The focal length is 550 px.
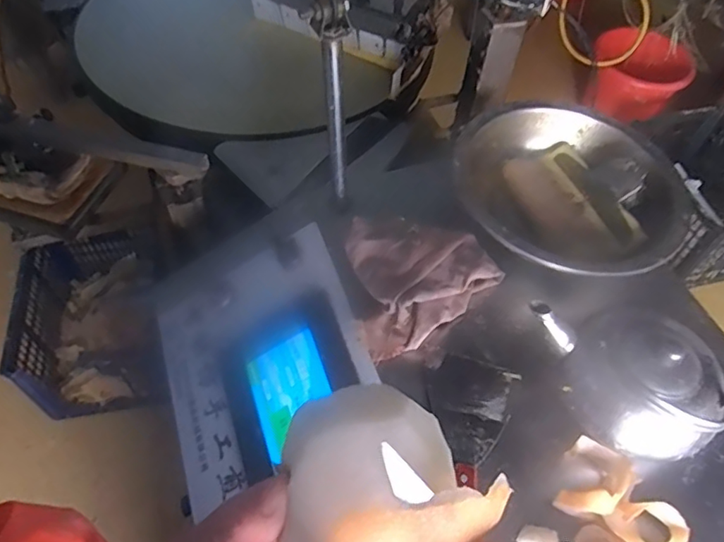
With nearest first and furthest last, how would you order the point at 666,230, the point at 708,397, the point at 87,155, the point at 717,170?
the point at 708,397, the point at 666,230, the point at 87,155, the point at 717,170

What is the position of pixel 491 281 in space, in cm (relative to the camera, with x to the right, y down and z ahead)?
(14.0, 1.1, 59.2)

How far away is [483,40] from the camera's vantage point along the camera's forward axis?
0.936m

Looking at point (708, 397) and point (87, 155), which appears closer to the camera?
point (708, 397)

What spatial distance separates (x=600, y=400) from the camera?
0.467 meters

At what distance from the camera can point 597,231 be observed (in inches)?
24.62

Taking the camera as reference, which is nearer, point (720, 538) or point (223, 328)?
point (720, 538)

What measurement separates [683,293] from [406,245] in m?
0.315

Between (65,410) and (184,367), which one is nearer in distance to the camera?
(184,367)

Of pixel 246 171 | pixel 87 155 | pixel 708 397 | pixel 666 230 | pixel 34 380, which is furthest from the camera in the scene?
pixel 34 380

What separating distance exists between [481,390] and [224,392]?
275 mm

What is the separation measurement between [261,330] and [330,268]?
10.3 cm

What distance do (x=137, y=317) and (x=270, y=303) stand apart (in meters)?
0.788

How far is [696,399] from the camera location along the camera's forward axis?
45.0cm

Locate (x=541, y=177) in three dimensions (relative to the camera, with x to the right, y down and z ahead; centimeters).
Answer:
(22.1, -11.5, 66.9)

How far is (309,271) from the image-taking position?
624 millimetres

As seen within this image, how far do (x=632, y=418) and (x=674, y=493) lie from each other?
0.096 metres

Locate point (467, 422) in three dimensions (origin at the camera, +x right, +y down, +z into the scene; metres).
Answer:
(0.097, 0.140, 0.509)

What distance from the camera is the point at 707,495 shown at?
48.6 centimetres

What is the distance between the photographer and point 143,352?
1207 millimetres

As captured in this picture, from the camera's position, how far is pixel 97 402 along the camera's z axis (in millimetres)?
1268

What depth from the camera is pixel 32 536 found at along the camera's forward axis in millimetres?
278

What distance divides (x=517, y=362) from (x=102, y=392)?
1.079m
